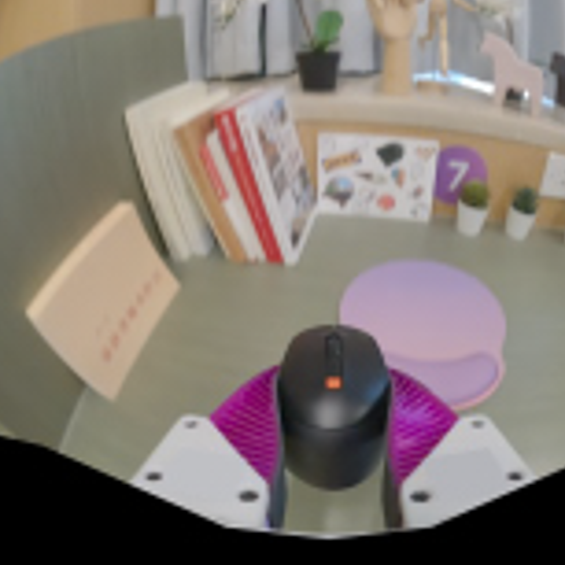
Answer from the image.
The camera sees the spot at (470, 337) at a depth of 35.5 cm.
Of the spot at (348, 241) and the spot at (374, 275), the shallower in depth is the spot at (374, 275).
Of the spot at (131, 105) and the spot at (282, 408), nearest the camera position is the spot at (282, 408).
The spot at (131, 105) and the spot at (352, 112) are 35.9 cm apart.
